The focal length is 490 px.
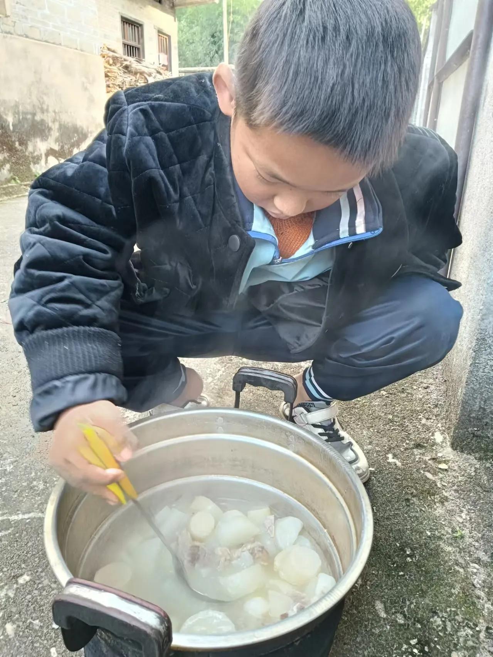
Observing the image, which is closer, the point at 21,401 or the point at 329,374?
the point at 329,374

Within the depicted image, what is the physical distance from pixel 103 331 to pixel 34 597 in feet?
1.74

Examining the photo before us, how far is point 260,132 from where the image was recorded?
746mm

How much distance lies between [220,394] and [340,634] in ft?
2.66

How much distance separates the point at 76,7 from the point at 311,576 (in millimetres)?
7720

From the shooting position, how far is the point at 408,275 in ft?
3.90

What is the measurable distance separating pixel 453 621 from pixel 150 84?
3.90 ft

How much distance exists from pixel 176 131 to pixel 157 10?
38.5ft

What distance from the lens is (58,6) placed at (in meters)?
6.15

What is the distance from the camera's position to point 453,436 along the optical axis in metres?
1.33

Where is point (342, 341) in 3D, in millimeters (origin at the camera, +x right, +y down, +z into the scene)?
(229, 32, 1179)

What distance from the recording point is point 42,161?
5691 mm

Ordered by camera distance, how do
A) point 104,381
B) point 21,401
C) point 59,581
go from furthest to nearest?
point 21,401, point 104,381, point 59,581

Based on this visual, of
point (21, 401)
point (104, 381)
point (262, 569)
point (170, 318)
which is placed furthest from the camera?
point (21, 401)

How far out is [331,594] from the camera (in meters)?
0.60

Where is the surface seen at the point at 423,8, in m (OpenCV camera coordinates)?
(1.91, -3.45, 5.29)

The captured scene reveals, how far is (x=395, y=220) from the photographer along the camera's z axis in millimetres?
1043

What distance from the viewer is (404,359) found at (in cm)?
115

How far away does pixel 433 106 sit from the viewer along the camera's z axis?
11.5ft

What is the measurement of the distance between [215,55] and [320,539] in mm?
21782

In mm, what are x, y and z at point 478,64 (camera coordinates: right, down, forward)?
(702, -799, 1483)

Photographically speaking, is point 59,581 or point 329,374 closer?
point 59,581
